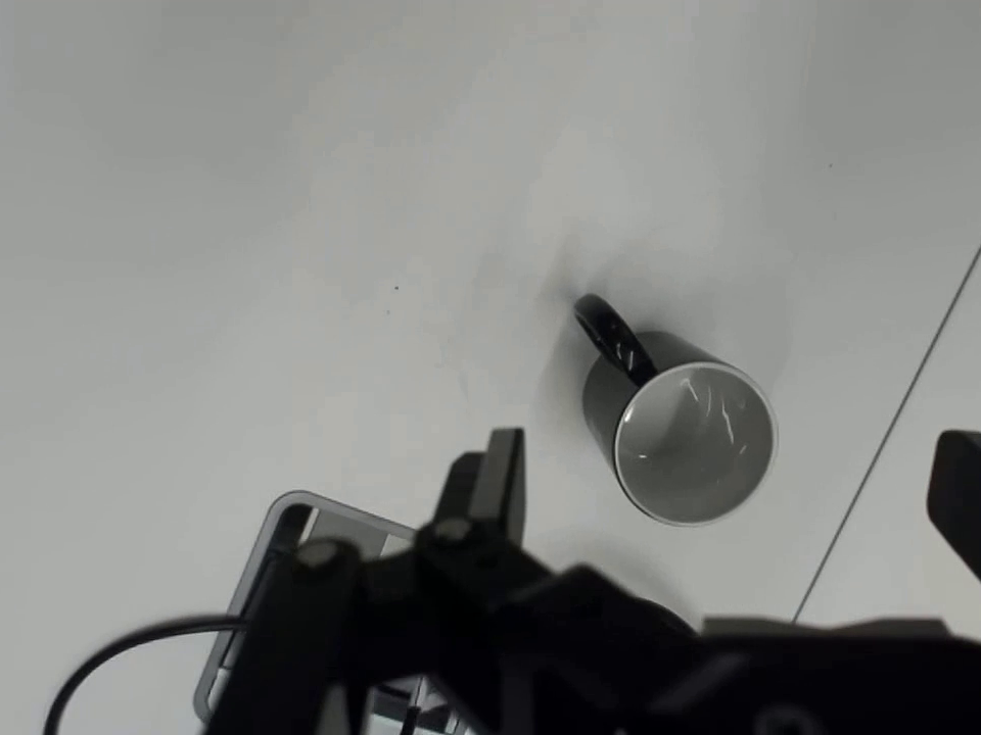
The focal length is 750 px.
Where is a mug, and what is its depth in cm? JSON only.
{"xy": [674, 406], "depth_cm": 46.0}
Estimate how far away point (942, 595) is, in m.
0.514
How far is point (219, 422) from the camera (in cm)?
42.7
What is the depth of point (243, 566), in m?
0.444
